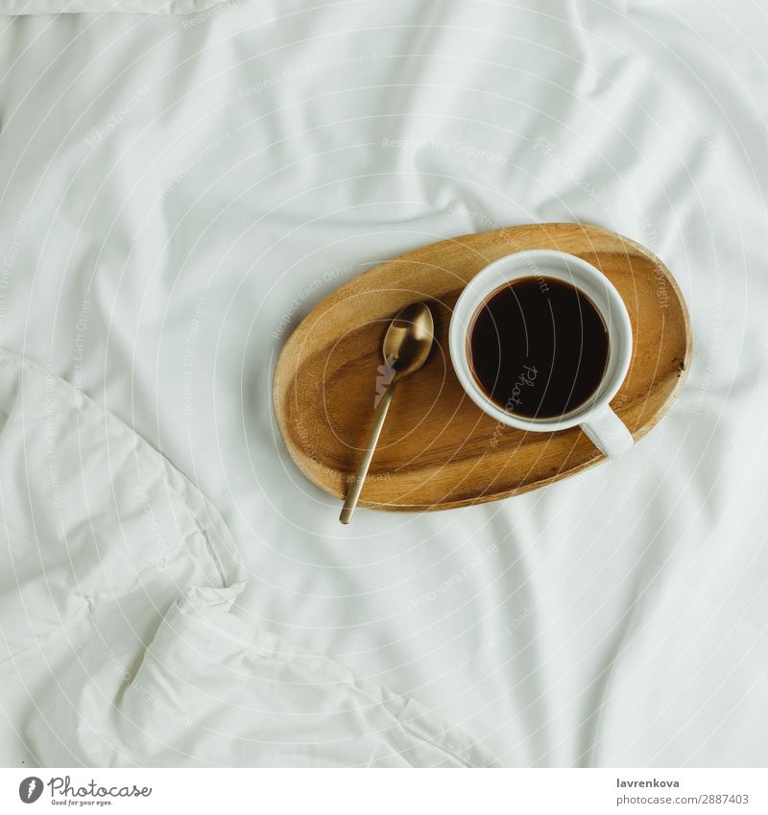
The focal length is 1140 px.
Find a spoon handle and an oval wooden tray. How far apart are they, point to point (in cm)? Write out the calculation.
Spoon handle: at (367, 456), depth: about 62.9 cm
Oval wooden tray: at (435, 399), depth: about 64.0 cm
Gap across the image: about 4.9 cm
Depth gap = 64.0 - 62.9 = 1.1 cm
Total distance = sqrt(gap across the image^2 + depth gap^2) = sqrt(4.9^2 + 1.1^2) = 5.0 cm
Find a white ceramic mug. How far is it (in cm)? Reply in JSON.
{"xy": [612, 321], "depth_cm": 60.7}
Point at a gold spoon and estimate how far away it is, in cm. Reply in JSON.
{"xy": [398, 364], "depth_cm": 63.5}
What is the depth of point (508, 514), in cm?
66.7
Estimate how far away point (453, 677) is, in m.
0.669
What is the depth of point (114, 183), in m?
0.673
